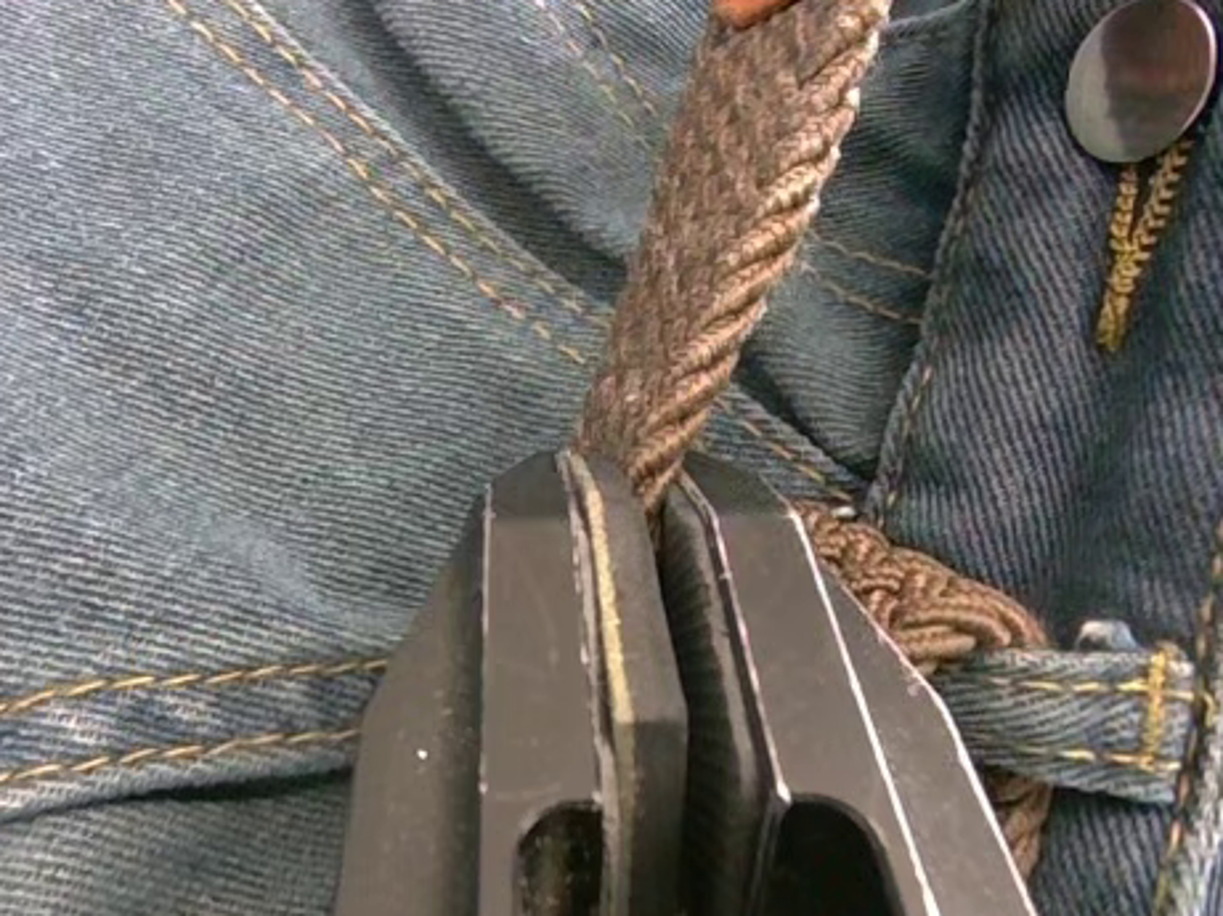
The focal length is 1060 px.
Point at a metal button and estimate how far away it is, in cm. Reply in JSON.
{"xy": [1144, 73], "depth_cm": 10.9}
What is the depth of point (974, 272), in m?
0.120
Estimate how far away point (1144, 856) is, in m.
0.085
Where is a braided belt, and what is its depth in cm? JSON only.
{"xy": [736, 179], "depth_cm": 8.8}
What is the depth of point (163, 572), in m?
0.098
